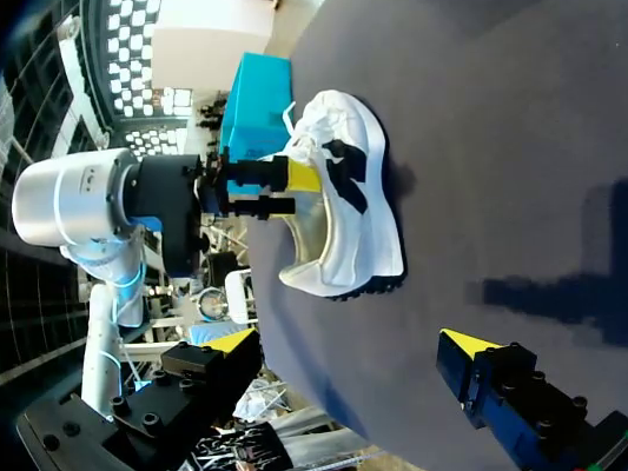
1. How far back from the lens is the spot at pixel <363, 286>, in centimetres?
26.9
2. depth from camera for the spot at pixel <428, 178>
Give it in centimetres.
22.5
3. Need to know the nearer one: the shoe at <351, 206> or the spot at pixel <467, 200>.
spot at pixel <467, 200>
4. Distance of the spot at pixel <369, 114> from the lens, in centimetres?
28.7
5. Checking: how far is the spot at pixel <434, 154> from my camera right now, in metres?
0.216
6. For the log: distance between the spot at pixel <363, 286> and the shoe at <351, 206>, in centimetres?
9.0
